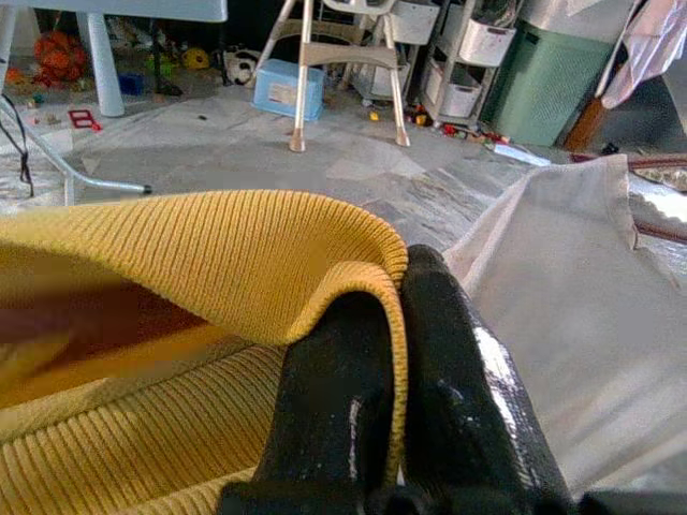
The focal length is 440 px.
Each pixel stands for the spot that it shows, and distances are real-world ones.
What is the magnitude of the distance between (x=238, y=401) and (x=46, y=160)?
140.8cm

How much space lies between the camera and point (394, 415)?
2.27 inches

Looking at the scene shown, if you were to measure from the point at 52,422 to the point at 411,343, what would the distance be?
74 millimetres

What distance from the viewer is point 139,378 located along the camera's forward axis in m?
0.084

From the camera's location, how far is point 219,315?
6.8 centimetres

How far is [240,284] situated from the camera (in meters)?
0.069

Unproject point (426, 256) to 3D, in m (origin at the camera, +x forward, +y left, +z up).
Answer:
(0.075, -0.014, -0.001)

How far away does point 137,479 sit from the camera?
2.83 inches

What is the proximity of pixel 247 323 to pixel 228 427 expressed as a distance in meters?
0.023

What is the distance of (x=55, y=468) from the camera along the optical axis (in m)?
0.083

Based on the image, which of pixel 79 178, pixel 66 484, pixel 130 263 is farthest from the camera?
pixel 79 178

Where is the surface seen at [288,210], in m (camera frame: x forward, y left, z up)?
(0.072, 0.009, 0.007)

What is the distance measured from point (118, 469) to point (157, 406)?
1.1cm

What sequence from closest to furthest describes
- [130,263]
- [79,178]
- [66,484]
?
[130,263], [66,484], [79,178]

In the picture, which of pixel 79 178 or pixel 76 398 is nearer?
pixel 76 398

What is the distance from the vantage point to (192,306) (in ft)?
0.214

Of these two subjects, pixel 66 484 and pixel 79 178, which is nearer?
pixel 66 484

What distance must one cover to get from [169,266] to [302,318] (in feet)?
0.068

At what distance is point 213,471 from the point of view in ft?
0.245

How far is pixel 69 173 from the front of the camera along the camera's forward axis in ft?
3.305

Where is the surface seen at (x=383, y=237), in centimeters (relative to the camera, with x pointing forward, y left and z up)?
(7.4, -0.7, 0.2)

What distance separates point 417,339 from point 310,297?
0.021 m
